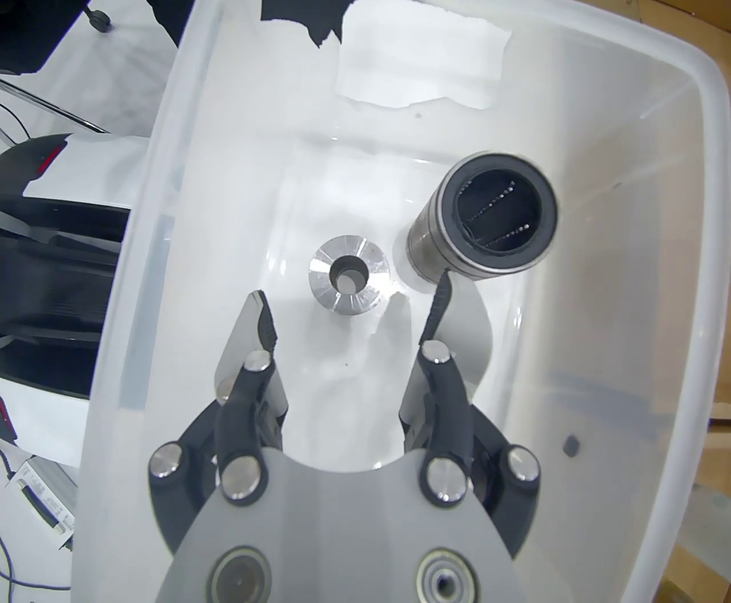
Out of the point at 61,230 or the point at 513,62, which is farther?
the point at 61,230

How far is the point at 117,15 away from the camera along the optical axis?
78.9 centimetres

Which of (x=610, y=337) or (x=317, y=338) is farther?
(x=317, y=338)

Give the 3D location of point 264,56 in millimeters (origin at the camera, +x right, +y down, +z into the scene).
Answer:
(-44, -107, 123)

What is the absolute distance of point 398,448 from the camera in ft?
0.561

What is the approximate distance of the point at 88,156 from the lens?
420 mm

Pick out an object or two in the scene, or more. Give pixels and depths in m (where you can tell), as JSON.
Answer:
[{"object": "clear bin", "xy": [657, 257]}, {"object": "linear bearing", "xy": [484, 227], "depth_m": 0.138}, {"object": "small silver collar", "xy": [348, 276]}]

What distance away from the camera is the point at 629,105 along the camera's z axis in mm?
107

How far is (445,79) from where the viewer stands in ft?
0.400

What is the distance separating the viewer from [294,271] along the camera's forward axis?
0.177m

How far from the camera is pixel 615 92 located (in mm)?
105

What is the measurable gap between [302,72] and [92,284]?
1.837ft

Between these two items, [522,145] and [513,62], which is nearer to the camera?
[513,62]

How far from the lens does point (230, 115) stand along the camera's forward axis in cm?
12.9

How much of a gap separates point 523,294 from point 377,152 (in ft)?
0.439

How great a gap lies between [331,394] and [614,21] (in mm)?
215

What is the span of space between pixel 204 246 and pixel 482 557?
179mm

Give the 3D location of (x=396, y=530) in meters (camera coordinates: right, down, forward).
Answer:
(0.007, 0.046, 0.049)
